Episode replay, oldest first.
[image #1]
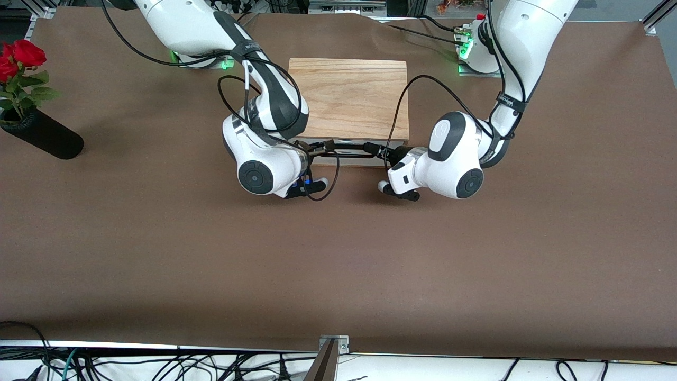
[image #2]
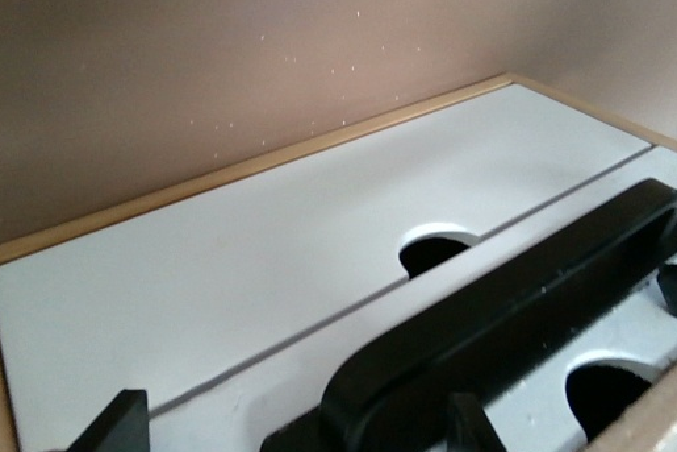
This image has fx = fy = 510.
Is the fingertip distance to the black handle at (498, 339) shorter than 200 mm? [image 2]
Yes.
